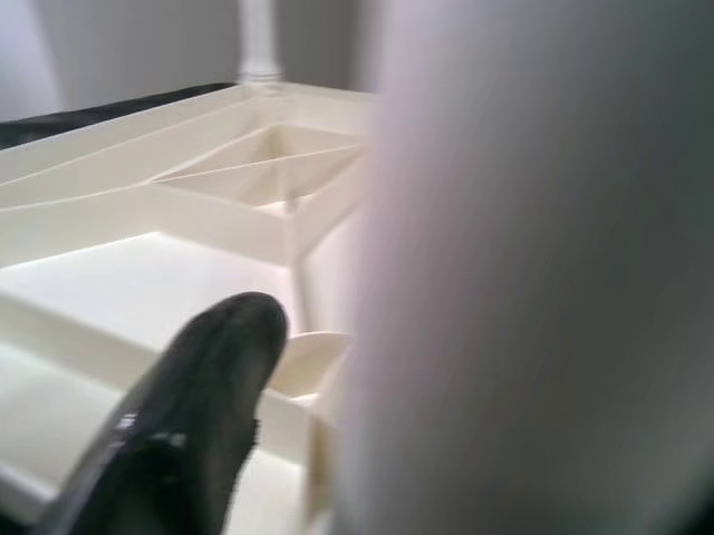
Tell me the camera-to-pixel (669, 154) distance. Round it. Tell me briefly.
The camera is 0.06 m from pixel (669, 154).
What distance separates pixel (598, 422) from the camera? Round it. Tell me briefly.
About 0.08 m from the camera.
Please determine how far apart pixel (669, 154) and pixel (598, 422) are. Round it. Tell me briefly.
The distance is about 0.05 m.
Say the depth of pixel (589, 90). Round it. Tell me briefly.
I'd say 0.07 m.
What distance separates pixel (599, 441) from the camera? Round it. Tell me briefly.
I'd estimate 0.08 m.
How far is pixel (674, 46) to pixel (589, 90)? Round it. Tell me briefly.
Somewhere around 0.01 m.
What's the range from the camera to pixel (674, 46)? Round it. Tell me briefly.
Its depth is about 0.06 m.
